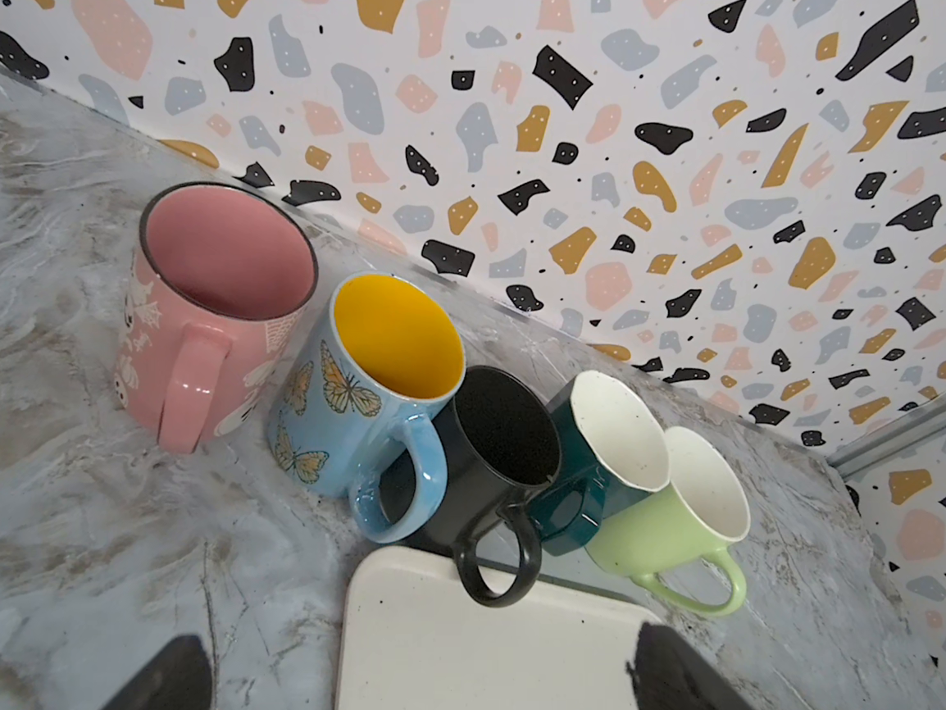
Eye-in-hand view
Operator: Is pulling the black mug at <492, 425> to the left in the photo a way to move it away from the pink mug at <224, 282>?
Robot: no
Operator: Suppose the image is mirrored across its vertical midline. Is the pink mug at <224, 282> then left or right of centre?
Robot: right
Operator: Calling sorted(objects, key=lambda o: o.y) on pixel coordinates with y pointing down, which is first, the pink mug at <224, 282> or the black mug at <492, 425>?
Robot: the pink mug
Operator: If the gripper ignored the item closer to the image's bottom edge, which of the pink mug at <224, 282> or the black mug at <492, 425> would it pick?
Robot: the pink mug
